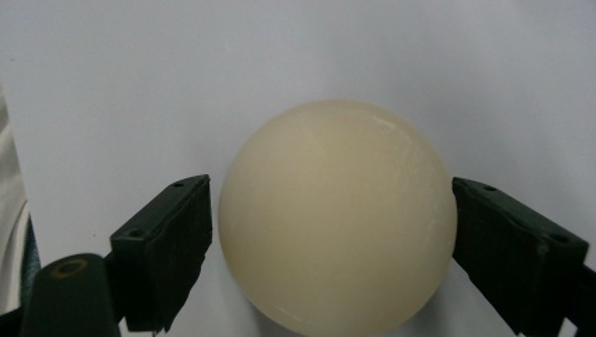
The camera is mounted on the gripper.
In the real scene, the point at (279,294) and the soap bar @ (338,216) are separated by 2.5 cm, point to point.
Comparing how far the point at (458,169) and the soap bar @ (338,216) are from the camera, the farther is the point at (458,169).
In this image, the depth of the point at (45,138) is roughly 12.1 cm.
